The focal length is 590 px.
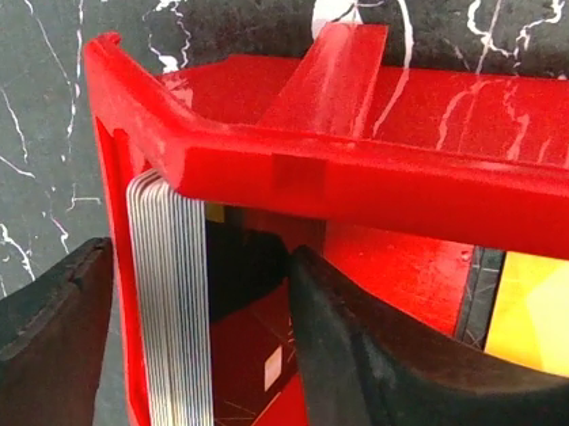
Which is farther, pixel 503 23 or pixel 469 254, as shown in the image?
pixel 469 254

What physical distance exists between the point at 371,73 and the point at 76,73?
8.7 cm

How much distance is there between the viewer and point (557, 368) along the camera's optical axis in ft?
0.574

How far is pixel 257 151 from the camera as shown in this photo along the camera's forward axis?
8.4 centimetres

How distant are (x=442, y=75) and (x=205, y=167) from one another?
77 millimetres

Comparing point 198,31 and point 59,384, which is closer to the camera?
point 59,384

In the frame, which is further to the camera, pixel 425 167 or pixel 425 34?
pixel 425 34

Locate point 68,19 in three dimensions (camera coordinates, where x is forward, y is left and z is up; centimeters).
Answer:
(15.2, 5.9, 5.3)

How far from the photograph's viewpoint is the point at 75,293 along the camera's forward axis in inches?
4.10

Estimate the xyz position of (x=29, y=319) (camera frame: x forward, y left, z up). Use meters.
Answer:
(0.090, 0.041, -0.017)

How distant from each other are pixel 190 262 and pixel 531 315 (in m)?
0.102

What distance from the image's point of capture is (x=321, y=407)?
0.352ft

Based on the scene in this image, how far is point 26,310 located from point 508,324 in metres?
0.131

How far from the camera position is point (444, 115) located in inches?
4.76

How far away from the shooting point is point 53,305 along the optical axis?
96 mm

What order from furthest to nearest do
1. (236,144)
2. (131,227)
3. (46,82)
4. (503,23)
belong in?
(46,82) → (503,23) → (131,227) → (236,144)

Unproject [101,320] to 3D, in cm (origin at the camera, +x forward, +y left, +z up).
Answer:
(12.8, 4.1, -2.4)

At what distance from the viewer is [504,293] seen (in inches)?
6.59

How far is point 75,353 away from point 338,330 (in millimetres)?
47

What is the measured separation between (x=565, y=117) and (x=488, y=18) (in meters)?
0.030

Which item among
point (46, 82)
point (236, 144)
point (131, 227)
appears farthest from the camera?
point (46, 82)

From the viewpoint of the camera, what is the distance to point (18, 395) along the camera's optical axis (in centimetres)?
7.3

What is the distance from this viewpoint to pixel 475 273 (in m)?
0.167
